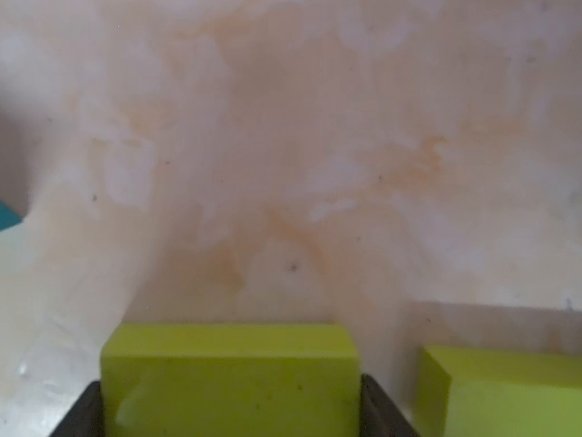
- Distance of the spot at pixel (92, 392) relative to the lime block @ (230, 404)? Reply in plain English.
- Straight-line distance, the lime block @ (230, 404) to the spot at pixel (92, 392): 3.3cm.
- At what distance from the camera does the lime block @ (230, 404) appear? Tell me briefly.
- The lime block @ (230, 404) appears at a camera distance of 8.9cm.
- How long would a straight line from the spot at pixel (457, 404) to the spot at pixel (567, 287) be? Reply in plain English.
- Straight-line distance, the spot at pixel (457, 404) to the spot at pixel (567, 287): 4.3cm.
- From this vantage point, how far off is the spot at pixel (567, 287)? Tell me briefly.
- The depth of the spot at pixel (567, 287) is 11.5cm.
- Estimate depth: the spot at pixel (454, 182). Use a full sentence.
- Seen from the camera, the spot at pixel (454, 182) lies at a depth of 10.5cm.
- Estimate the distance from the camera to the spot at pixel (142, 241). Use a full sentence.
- The distance from the camera to the spot at pixel (142, 241) is 9.4cm.
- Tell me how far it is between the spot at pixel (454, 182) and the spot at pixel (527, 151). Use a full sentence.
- The spot at pixel (454, 182) and the spot at pixel (527, 151) sit about 1.9cm from each other.
